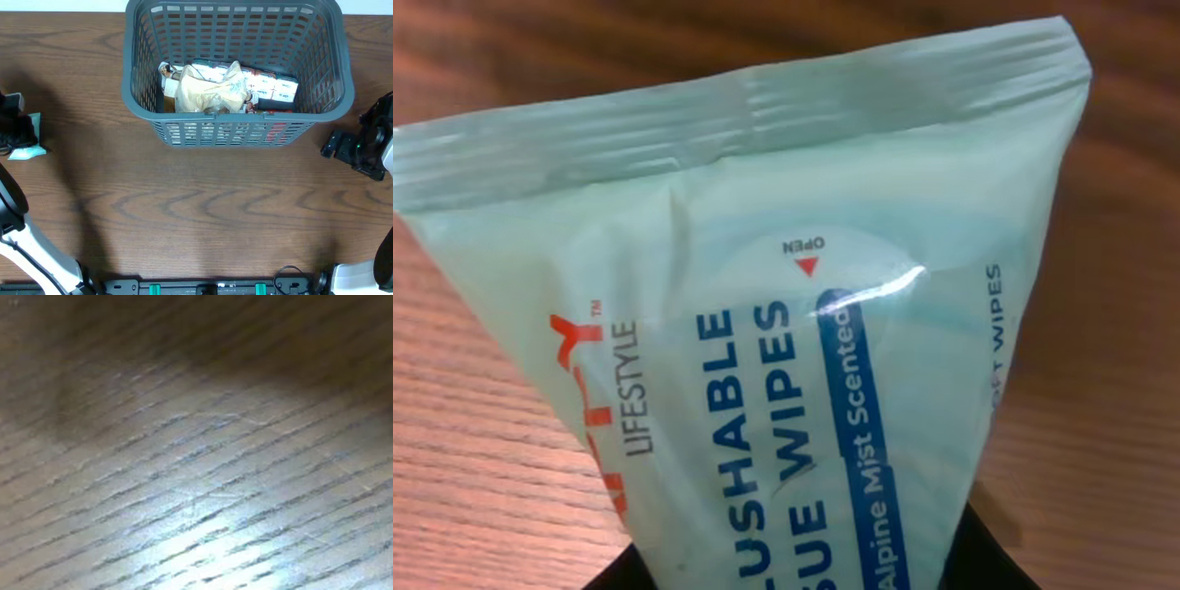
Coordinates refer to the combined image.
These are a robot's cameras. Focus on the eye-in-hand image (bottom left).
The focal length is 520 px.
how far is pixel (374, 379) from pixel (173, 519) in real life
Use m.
0.062 m

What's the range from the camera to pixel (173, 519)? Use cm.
13.8 cm

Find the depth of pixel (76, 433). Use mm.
136 mm

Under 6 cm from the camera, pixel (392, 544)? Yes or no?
no

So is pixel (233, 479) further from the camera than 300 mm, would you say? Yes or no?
no

